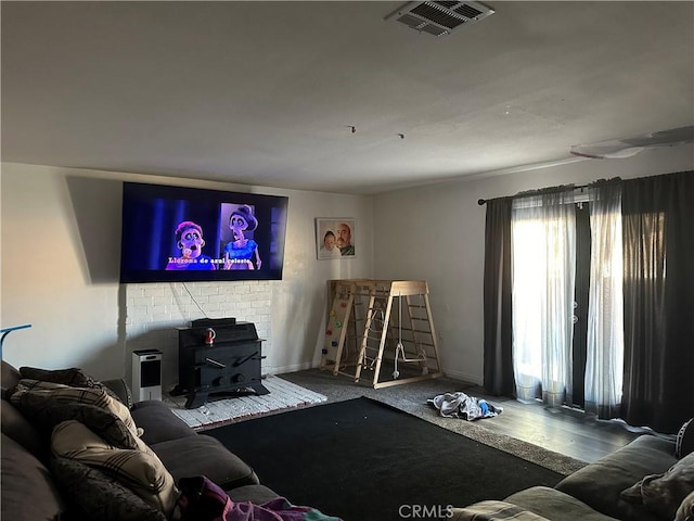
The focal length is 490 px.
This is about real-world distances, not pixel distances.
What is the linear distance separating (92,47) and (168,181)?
3.32m

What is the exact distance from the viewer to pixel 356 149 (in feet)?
13.0

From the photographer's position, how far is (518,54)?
7.07ft

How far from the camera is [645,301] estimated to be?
3871 mm

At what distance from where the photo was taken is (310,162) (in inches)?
176

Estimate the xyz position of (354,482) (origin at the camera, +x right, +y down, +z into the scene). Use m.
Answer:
(0.04, 1.39, 3.06)

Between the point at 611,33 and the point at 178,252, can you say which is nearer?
the point at 611,33

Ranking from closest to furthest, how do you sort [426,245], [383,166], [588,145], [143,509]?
[143,509]
[588,145]
[383,166]
[426,245]

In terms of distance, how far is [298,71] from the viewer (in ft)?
7.61

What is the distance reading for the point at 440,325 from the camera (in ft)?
19.4

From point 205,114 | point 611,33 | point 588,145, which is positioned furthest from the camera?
point 588,145

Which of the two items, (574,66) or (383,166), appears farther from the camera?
(383,166)

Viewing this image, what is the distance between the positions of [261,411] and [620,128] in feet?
12.1

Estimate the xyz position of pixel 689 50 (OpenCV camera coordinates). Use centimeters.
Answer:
(148, -91, 211)

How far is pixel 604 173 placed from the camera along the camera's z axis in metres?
4.29

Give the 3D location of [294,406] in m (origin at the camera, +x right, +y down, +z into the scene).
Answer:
(-0.50, 1.38, 4.62)

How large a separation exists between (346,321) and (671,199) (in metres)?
3.59

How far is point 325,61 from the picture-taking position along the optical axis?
221 cm

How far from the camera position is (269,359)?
598 cm

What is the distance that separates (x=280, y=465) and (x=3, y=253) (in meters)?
3.19

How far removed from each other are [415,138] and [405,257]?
2.91m

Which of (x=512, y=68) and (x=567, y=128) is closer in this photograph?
(x=512, y=68)

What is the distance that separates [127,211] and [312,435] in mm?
2795
